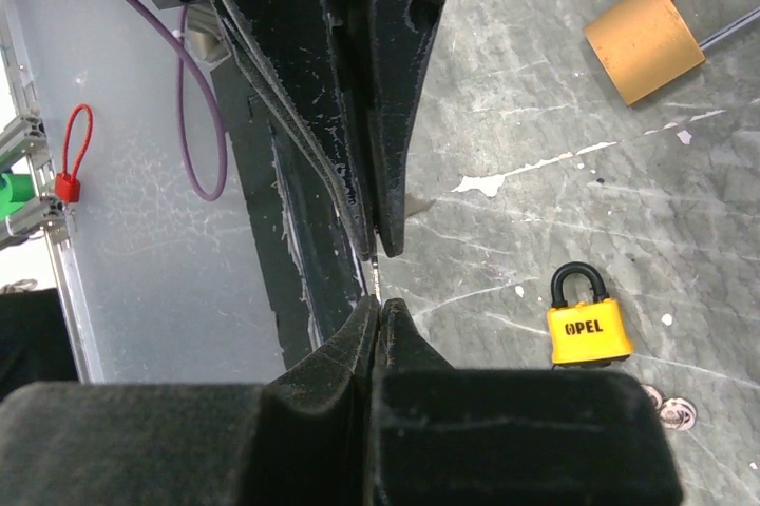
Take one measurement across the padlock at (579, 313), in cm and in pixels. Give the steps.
True size ≈ 4.4 cm
Edges: (547, 318), (619, 309)
Size in the image = √((619 - 547)² + (318 - 309)²) = 73 px
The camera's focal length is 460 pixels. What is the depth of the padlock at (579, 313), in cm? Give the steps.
Depth = focal length · true size / size in the image = 460 · 4.4 / 73 = 27.7 cm
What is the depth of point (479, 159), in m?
0.34
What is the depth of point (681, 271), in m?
0.28
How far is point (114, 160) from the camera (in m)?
0.58
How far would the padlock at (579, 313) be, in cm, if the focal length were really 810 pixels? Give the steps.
Depth = focal length · true size / size in the image = 810 · 4.4 / 73 = 48.8 cm
